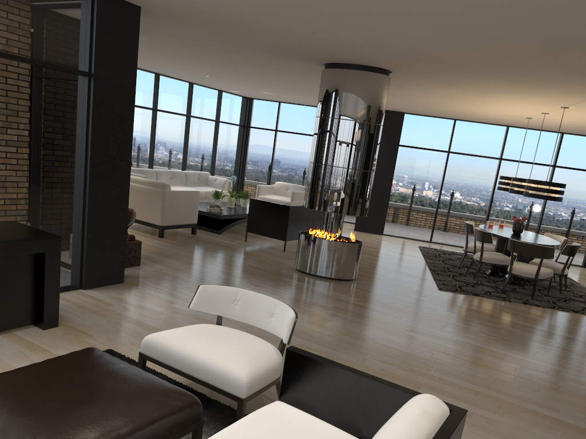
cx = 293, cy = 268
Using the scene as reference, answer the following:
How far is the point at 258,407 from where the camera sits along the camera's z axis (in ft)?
10.6

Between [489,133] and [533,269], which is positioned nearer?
[533,269]

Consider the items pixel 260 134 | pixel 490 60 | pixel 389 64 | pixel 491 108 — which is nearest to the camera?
pixel 490 60

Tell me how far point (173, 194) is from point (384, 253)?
12.9 feet

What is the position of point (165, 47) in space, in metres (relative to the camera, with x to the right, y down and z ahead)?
(-1.76, -3.02, 6.93)

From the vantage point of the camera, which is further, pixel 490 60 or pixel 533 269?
pixel 533 269

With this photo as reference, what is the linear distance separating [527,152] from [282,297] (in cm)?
774

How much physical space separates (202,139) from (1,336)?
8.74m

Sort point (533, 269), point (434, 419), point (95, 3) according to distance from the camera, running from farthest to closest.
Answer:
point (533, 269)
point (95, 3)
point (434, 419)

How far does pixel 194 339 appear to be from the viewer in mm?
3008

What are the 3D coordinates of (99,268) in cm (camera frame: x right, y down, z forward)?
(-195, 1, 510)

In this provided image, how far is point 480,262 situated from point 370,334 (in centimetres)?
390

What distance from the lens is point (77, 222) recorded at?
4870 mm

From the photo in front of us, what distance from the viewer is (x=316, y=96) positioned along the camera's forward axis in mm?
10294

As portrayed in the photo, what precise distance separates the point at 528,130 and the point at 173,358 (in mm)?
10228

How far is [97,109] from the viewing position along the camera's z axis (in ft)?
15.3

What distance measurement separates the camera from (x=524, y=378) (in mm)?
4333

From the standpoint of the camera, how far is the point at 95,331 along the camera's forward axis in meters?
4.06

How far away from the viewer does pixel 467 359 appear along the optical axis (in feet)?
15.0

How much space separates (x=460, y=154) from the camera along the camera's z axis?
11040 mm

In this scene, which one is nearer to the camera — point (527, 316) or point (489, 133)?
point (527, 316)

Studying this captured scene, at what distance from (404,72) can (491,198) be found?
5675 mm

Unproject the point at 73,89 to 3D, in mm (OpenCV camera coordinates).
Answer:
(-1962, -1597, 4516)
